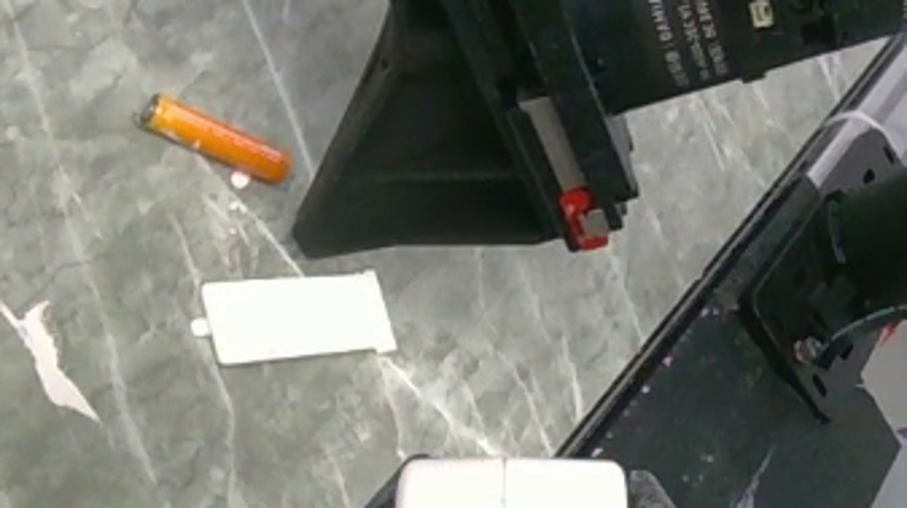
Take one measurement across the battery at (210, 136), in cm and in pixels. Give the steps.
Real span ≈ 4.4 cm
Endpoints: (147, 107), (289, 172)
Span in pixels = sqrt((289 - 147)^2 + (172 - 107)^2) = 156 px
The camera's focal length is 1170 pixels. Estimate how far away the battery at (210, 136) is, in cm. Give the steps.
Distance from the camera = focal length * real span / span in pixels = 1170 * 4.4 / 156 = 33.0 cm
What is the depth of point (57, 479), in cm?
28.0
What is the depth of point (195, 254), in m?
0.326
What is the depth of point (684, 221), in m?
0.499
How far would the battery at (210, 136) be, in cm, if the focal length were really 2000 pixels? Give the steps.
Distance from the camera = focal length * real span / span in pixels = 2000 * 4.4 / 156 = 56.4 cm
